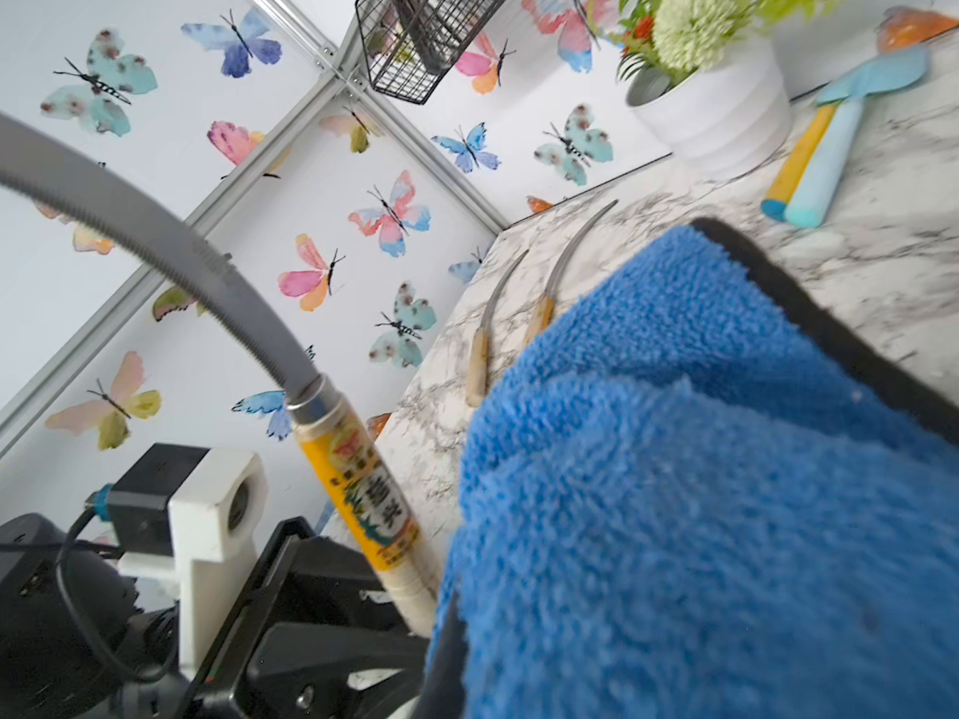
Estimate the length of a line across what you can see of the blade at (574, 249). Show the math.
Physical size ≈ 14.0 cm
Edge pixels: (544, 294), (603, 207)
Size in the image = √((603 - 544)² + (294 - 207)²) = 105 px
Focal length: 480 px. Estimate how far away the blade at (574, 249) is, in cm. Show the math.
Distance = focal length × physical size / size in the image = 480 × 14.0 / 105 = 64.0 cm
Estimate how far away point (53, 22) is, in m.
0.65
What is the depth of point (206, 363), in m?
0.70
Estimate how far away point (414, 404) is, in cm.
72.0
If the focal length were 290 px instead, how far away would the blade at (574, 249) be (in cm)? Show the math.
Distance = focal length × physical size / size in the image = 290 × 14.0 / 105 = 38.7 cm
